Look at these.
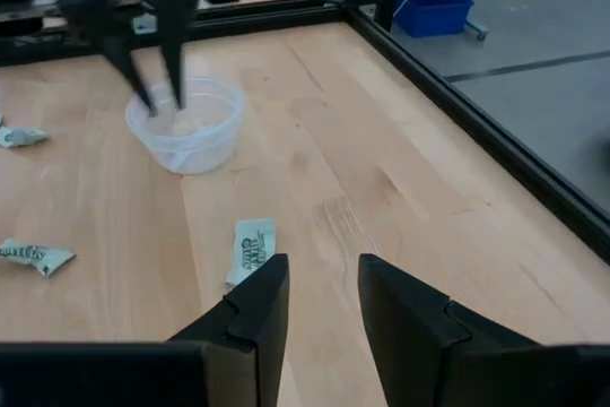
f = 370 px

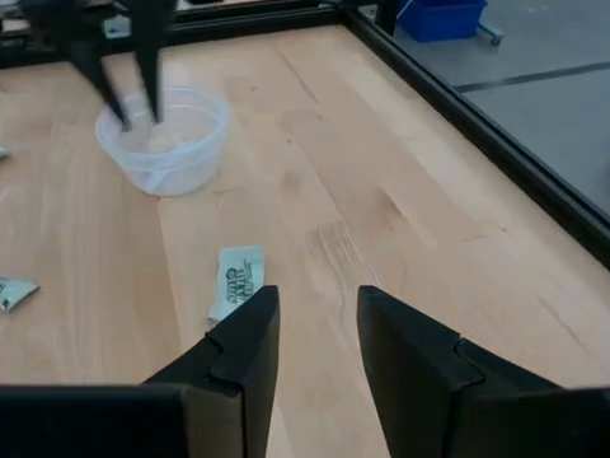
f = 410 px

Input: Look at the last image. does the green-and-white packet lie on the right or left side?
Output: Left.
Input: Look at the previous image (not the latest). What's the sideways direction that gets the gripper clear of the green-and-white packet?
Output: Right.
